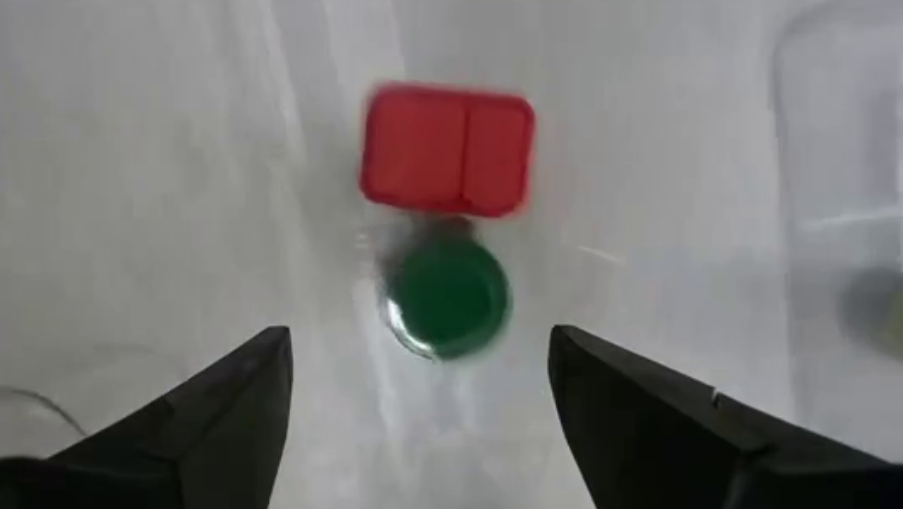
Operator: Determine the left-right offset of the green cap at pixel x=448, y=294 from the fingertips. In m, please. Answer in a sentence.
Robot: The left/right displacement of the green cap at pixel x=448, y=294 relative to the tool tip is 0.016 m to the right.
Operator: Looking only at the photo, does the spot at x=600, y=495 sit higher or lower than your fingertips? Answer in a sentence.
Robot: In the photo, the spot at x=600, y=495 appears lower than the fingertips.
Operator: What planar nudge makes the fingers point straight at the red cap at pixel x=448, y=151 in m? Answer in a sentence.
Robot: Before approaching the red cap at pixel x=448, y=151, the arm must first move 0.019 m to the right and 0.018 m up.
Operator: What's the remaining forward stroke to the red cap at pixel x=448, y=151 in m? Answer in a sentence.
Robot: Projected onto the approach axis, the distance from the fingertips to the red cap at pixel x=448, y=151 comes to 0.116 m.
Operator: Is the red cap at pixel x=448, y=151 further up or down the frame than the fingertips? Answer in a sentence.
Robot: In the frame, the red cap at pixel x=448, y=151 appears further up.
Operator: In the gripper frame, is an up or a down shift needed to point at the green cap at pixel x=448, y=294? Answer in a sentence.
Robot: In the end effector's frame, the vertical direction toward the green cap at pixel x=448, y=294 is down.
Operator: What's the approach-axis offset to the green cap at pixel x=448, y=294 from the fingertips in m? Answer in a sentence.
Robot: Only counting the approach direction, the green cap at pixel x=448, y=294 is forward of the fingertip plane by 0.079 m.
